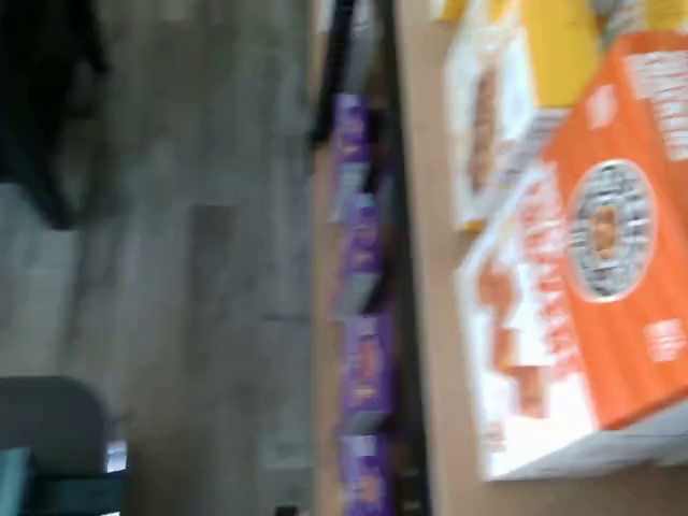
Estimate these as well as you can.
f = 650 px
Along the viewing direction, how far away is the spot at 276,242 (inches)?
Around 49.9 in.
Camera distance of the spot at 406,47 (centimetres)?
Its depth is about 53.5 cm.
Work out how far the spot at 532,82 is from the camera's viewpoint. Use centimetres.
About 35.6 cm.
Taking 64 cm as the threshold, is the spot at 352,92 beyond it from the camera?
Yes
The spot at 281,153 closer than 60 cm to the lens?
No
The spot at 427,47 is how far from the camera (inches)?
About 21.3 in.
